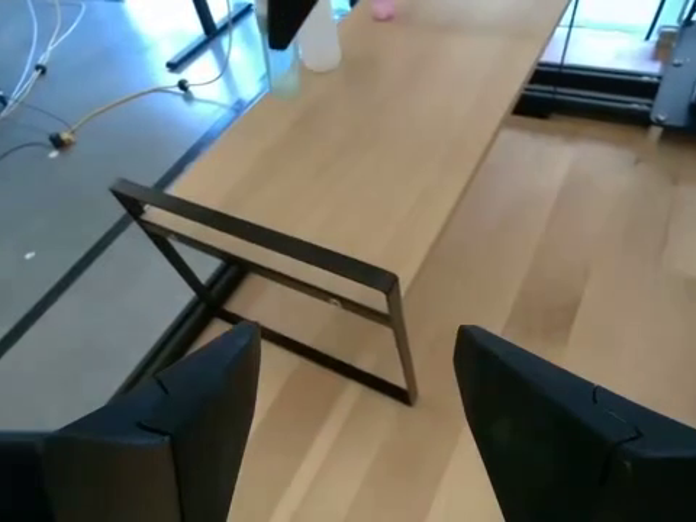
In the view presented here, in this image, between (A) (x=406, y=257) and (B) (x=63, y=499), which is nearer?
(B) (x=63, y=499)

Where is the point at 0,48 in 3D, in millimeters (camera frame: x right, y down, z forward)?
(-2516, -1541, 3216)

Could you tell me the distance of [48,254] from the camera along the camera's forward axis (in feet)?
5.923

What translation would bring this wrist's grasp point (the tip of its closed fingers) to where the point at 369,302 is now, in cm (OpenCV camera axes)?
(0.8, 0.2, 14.3)

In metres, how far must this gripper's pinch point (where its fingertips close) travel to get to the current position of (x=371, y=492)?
0.262

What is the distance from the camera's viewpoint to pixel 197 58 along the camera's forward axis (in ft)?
8.783

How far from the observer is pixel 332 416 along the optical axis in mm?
367

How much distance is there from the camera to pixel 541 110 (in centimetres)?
55.6

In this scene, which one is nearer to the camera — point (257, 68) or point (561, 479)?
point (561, 479)

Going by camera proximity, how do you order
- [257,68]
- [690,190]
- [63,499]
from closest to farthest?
[63,499] < [690,190] < [257,68]

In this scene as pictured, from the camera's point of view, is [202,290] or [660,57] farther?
[660,57]

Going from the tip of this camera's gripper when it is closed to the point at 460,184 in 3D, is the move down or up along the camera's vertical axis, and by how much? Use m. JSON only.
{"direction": "up", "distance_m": 0.068}

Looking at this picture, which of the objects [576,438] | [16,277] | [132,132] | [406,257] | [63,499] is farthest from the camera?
[132,132]

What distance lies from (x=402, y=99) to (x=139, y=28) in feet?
11.022

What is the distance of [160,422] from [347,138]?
1.009 ft

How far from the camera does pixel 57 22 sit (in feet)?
10.943

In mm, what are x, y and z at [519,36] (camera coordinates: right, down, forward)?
(142, -186, 398)

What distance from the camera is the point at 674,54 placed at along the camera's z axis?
553mm

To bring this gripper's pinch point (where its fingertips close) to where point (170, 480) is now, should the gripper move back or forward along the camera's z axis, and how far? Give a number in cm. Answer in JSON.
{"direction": "back", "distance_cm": 5.2}

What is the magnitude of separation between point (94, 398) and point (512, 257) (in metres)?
1.369

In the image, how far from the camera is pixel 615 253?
0.426 m

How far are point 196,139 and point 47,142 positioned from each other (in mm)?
874

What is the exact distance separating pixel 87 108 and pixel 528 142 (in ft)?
8.729

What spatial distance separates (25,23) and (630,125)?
435.9 centimetres

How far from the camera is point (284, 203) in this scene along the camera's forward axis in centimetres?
31.2

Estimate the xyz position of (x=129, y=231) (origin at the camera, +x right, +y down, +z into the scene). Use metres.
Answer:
(-0.876, -0.119, 1.823)

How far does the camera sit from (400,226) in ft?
0.930
